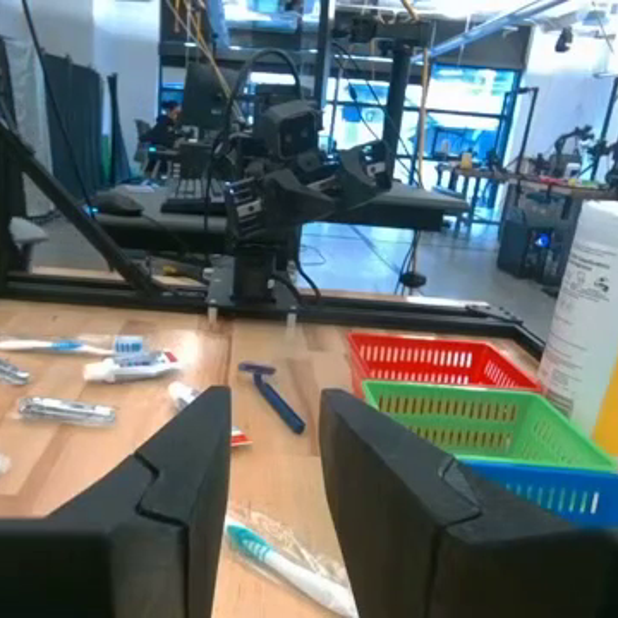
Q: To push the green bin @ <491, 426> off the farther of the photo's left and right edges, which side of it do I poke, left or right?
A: right
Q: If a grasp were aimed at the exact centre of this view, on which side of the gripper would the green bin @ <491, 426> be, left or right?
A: right
